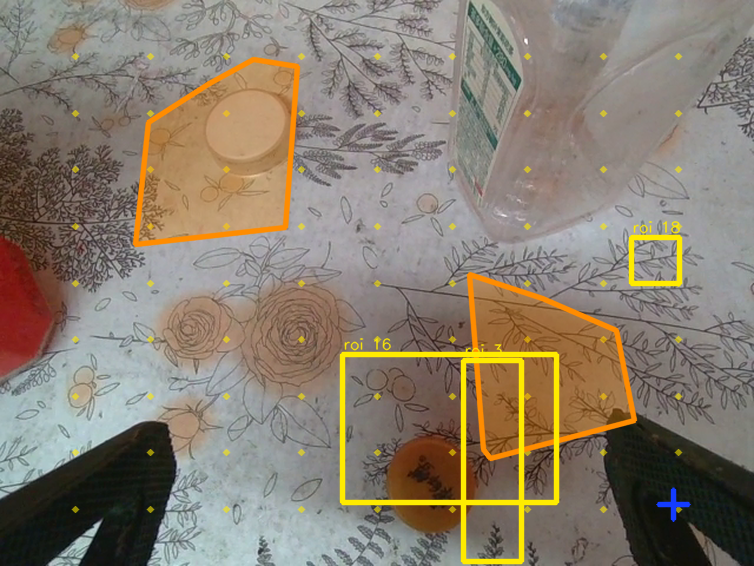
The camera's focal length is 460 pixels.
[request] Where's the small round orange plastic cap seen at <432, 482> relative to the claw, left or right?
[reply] My answer: right.
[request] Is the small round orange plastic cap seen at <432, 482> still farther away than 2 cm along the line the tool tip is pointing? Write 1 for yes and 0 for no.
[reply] 1
